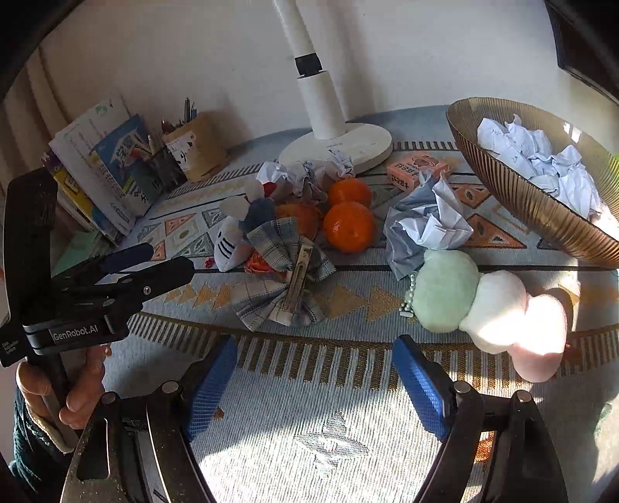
Operator: Check: pixel (x=304, y=289) nearer than 7 centimetres to camera? (Y/N)
Robot: N.
Operator: Please tell me the depth of pixel (x=167, y=366) as seen from the camera. Measure in cm. Round it. Leave out the unit.
Robot: 18
Operator: Distance, pixel (x=108, y=231) to pixel (x=167, y=366)? Measure in cm. Round it. Leave out the unit.
Robot: 40
Operator: Of pixel (x=441, y=209) and pixel (x=277, y=224), which has the smaller depth?
Robot: pixel (x=441, y=209)
Operator: In the actual world, pixel (x=441, y=209) is how far from pixel (x=275, y=242)? Measure in cm. Round it. Leave out the unit.
Robot: 11
Operator: How far from the camera would you say pixel (x=235, y=408) is? Measure in cm. Round it. Leave out the unit.
Robot: 14
Operator: What distance is pixel (x=108, y=231) from the camera at? Measure in cm. Round it. Leave out the unit.
Robot: 37
Operator: Kindly provide the distance between pixel (x=277, y=224) and pixel (x=304, y=289). Measure in cm. Round it. Leave out the unit.
Robot: 5
